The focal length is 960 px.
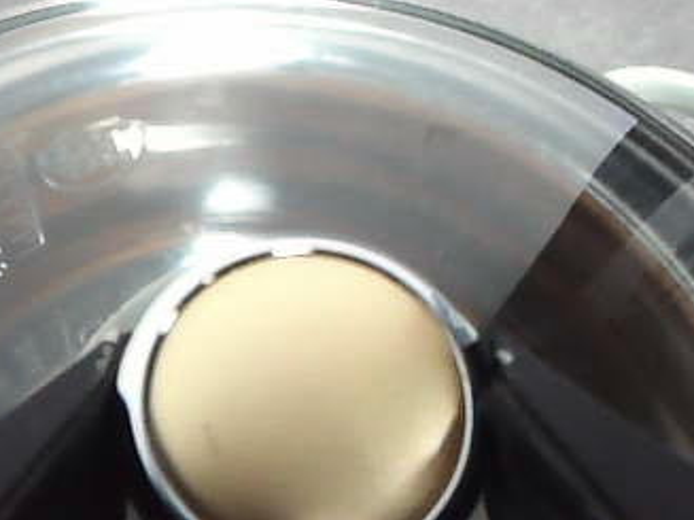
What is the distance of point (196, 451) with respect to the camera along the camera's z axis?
11.1 centimetres

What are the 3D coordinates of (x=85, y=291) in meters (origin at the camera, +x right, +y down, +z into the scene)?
(-0.054, 0.007, 0.199)

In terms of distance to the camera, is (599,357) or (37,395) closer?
(37,395)

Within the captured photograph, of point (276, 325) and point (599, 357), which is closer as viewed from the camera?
point (276, 325)

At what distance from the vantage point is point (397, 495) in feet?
0.36

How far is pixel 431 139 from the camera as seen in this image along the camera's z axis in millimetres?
205

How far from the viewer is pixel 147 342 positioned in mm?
121

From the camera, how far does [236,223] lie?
204mm

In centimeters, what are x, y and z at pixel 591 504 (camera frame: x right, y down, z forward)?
(2.4, 2.3, 9.8)

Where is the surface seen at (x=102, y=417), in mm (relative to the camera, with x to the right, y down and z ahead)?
(-29, 19, 116)

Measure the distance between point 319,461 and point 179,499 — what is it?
0.053 ft

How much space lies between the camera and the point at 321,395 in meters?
0.12

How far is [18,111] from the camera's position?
19.4 cm

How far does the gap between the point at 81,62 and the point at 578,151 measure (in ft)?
0.35

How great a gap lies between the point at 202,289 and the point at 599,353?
111mm

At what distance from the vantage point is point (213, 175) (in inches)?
7.98

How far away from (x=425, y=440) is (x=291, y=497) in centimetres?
1.7

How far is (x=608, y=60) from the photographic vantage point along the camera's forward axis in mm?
398

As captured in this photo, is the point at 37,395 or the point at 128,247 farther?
the point at 128,247

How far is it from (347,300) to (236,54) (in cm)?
9.9
